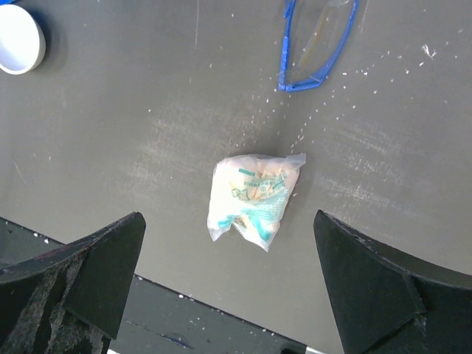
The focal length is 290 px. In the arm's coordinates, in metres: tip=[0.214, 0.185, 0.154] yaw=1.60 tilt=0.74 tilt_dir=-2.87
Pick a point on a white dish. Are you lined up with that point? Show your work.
White dish: at (22, 37)
Where the gripper would land if lowered straight down: (259, 180)
Gap right in the picture ≈ -0.246 m
Gap up in the picture ≈ 0.139 m
Picture right, in the arm's axes = (cos(yaw), sin(yaw)) = (cos(1.60), sin(1.60)) = (-0.029, 1.000)
Picture up, in the arm's axes = (-sin(yaw), cos(yaw)) = (-1.000, -0.029)
Move = gap right × picture right + gap up × picture up = -0.246 × (-0.029, 1.000) + 0.139 × (-1.000, -0.029) = (-0.132, -0.250) m
Goal = tip + move = (0.214, 0.185) + (-0.132, -0.250) = (0.082, -0.065) m
Distance to move = √((-0.132)² + (-0.250)²) = 0.283 m
Lined up (within 0.02 m)? 0.283 ≥ 0.02, so no
